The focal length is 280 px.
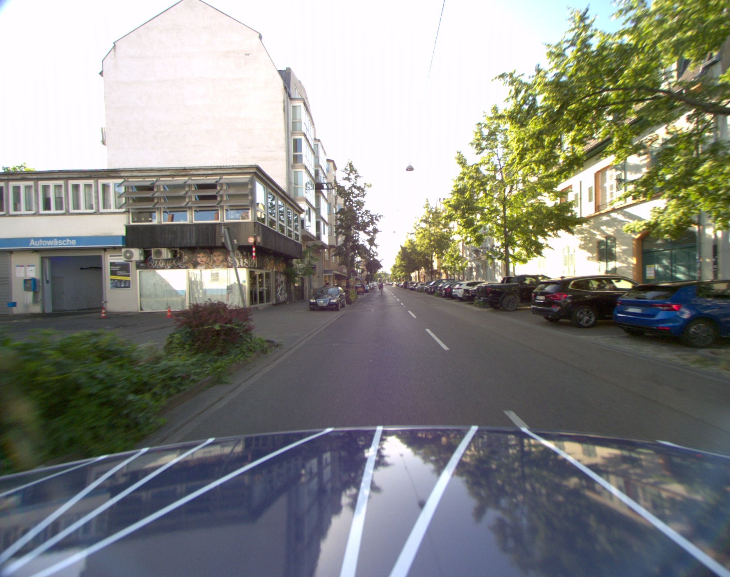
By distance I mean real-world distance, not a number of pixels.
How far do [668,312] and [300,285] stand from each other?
78.5 ft

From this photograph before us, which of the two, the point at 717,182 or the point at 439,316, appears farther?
the point at 439,316

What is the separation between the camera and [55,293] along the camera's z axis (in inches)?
650

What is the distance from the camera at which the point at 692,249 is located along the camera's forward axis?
35.3 ft

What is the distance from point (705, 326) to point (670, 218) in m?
2.55

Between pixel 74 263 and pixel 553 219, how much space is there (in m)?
27.7

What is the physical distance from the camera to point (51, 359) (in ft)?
9.15

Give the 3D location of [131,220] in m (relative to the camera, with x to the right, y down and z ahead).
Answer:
(-11.58, -3.38, 14.68)

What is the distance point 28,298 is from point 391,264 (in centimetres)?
6712

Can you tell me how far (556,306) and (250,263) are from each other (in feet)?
48.0

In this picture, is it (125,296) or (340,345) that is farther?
(125,296)

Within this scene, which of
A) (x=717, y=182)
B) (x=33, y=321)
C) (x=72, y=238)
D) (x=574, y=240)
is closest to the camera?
(x=717, y=182)

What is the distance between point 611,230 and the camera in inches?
572

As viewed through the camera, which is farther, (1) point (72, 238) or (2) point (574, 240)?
(2) point (574, 240)

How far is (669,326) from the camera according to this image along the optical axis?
5.67m

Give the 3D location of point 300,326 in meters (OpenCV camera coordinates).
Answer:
(-2.52, 1.52, 11.32)

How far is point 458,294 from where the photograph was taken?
21310mm

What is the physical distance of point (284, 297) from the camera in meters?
20.9

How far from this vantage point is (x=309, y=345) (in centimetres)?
805

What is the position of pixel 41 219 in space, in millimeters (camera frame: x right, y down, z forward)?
(-15899, -3385, 14777)

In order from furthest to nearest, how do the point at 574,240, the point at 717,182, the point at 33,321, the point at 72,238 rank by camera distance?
the point at 574,240, the point at 72,238, the point at 33,321, the point at 717,182

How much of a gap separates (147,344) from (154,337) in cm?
112

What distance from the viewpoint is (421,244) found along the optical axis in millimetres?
41825
